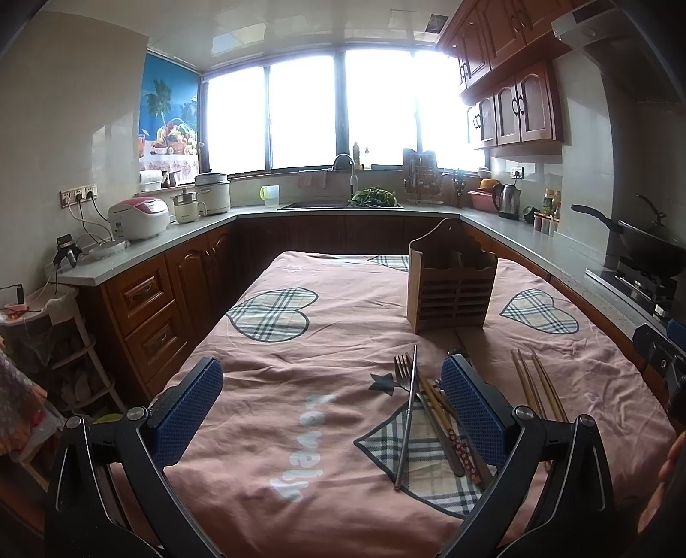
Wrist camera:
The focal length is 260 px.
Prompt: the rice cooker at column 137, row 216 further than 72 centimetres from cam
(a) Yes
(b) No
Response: (a) Yes

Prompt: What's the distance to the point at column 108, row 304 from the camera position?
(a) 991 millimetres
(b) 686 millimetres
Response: (b) 686 millimetres

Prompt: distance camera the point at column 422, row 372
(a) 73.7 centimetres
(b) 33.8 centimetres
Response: (b) 33.8 centimetres

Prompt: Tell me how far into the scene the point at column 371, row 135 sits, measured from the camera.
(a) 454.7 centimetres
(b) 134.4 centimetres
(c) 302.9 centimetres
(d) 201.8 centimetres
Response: (d) 201.8 centimetres

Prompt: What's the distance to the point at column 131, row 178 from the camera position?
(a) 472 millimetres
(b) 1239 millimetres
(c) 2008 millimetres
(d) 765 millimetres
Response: (b) 1239 millimetres

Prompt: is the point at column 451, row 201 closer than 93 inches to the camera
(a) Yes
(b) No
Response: (a) Yes

